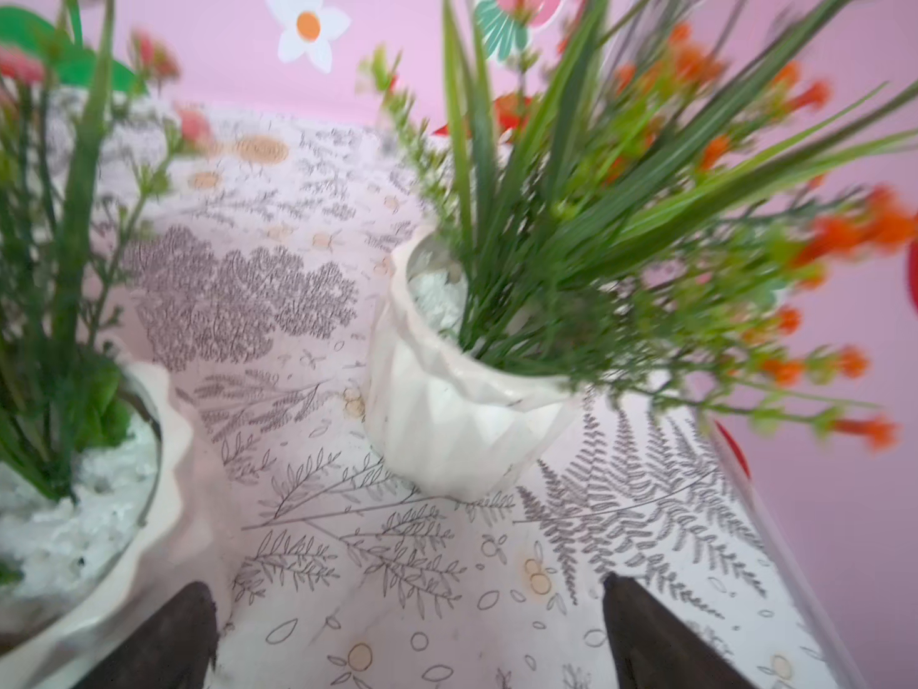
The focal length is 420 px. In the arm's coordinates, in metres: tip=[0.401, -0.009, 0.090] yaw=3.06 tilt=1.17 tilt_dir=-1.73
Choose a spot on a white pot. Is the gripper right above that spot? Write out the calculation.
White pot: pixel (462, 420)
Going straight down, the gripper lands at: (370, 661)
Gap right in the picture: about 0.020 m
Gap up in the picture: about 0.058 m
Picture right, in the arm's axes = (cos(yaw), sin(yaw)) = (cos(3.06), sin(3.06)) = (-0.997, 0.082)
Picture up, in the arm's axes = (-sin(yaw), cos(yaw)) = (-0.082, -0.997)
Move = gap right * picture right + gap up * picture up = 0.020 * (-0.997, 0.082) + 0.058 * (-0.082, -0.997) = (-0.025, -0.056) m
Goal = tip + move = (0.401, -0.009) + (-0.025, -0.056) = (0.376, -0.065) m
Length of the move = sqrt((-0.025)^2 + (-0.056)^2) = 0.061 m
Lined up (within 0.02 m)? 0.061 >= 0.02, so no
